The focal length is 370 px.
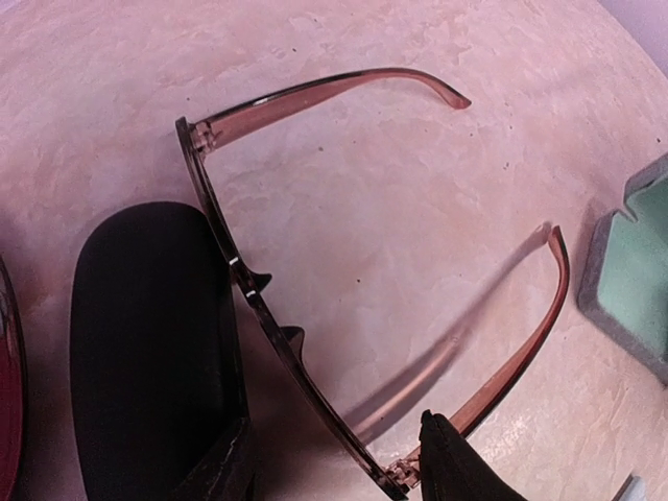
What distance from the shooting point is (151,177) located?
15.1 centimetres

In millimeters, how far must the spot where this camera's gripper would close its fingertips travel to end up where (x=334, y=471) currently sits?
47

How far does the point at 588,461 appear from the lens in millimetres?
138

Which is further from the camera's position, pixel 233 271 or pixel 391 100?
pixel 391 100

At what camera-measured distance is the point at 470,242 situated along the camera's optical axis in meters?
0.163

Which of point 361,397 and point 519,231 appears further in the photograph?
point 519,231

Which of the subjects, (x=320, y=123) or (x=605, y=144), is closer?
(x=320, y=123)

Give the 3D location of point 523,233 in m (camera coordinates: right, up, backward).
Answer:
(0.095, 0.009, -0.170)

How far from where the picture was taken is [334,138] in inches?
6.67

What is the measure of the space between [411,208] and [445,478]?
0.117m

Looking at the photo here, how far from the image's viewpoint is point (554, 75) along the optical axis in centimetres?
21.8

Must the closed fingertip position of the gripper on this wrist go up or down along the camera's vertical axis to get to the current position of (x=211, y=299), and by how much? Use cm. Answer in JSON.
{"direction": "up", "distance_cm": 3.6}

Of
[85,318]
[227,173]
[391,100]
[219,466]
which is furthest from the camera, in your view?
[391,100]

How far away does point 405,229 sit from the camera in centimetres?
16.0

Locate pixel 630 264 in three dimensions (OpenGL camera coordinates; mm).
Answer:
(177, -8, -171)

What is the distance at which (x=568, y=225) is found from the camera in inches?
6.94

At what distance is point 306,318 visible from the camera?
143mm

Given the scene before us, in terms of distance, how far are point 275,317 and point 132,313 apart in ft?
0.183

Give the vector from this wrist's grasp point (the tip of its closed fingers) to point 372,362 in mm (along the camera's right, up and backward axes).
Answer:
(13, 7, -47)

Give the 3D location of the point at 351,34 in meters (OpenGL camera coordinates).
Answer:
(0.010, 0.129, -0.194)

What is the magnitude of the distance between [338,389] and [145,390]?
0.072m

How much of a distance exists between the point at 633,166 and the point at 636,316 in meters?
0.119

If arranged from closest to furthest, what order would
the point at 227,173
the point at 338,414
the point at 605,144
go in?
the point at 338,414 < the point at 227,173 < the point at 605,144

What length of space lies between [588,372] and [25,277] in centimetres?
27.9

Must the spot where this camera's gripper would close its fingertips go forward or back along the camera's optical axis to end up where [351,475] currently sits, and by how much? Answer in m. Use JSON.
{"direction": "forward", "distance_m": 0.032}

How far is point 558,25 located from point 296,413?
0.362 metres

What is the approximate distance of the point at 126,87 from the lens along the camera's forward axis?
164 mm
